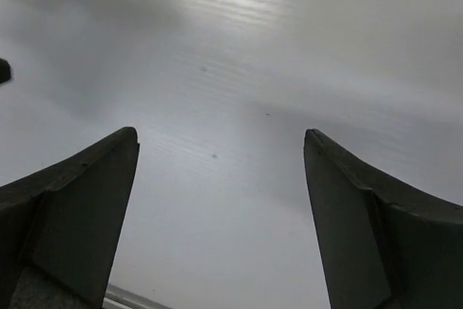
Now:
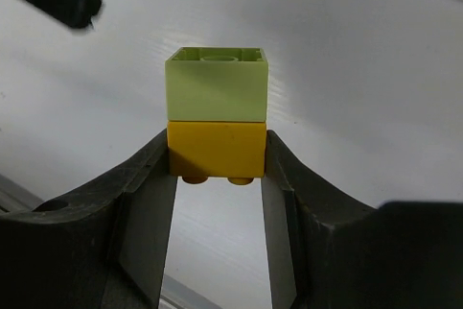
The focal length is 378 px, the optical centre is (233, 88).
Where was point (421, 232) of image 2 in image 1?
on the gripper
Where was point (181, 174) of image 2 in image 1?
on the gripper
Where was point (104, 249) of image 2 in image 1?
on the gripper
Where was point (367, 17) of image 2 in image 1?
out of view
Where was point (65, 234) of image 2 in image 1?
on the gripper
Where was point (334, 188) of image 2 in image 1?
on the gripper
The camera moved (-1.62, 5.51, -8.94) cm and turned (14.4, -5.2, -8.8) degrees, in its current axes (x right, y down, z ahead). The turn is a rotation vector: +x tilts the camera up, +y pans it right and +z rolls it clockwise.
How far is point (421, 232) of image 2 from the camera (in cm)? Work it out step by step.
In image 1: it moves with the camera, so can't triangulate
Estimated depth ≈ 3.2 cm
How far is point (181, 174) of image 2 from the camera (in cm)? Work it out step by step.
In image 1: it moves with the camera, so can't triangulate
Estimated depth ≈ 12.5 cm
